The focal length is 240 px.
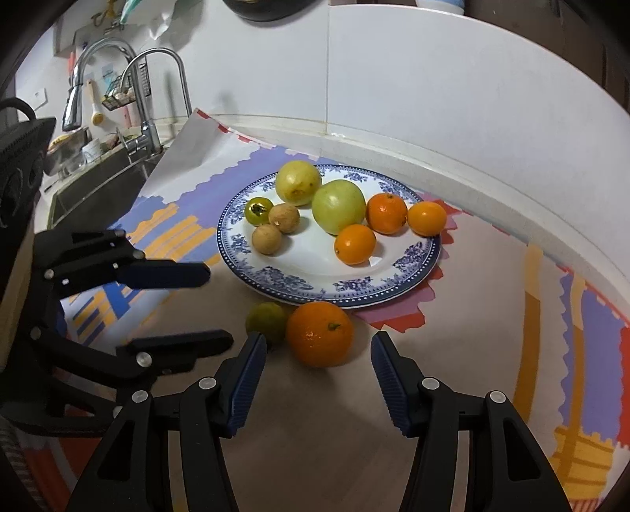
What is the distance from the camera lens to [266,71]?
11.07 inches

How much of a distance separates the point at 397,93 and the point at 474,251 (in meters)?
0.200

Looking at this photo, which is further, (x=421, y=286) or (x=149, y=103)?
(x=149, y=103)

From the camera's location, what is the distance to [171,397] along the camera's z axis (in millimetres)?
68

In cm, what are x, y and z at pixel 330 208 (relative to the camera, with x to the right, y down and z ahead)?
(1.0, -5.3, 19.9)

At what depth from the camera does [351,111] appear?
269mm

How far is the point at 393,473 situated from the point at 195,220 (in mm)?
295

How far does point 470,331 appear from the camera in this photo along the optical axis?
159 mm

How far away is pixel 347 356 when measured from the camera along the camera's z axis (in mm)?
151

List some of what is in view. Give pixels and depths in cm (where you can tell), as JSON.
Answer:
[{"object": "orange", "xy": [319, 333], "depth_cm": 12.8}, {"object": "sink", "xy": [94, 185]}]

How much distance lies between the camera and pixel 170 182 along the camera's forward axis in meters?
0.325

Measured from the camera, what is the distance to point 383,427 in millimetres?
120

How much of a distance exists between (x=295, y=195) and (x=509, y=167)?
0.246 m

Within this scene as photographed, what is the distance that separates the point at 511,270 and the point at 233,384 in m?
0.267

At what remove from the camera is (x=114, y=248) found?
0.110 meters

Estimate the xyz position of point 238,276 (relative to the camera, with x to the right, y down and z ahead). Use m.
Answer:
(-0.061, 0.004, 0.177)

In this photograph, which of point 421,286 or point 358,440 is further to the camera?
point 421,286
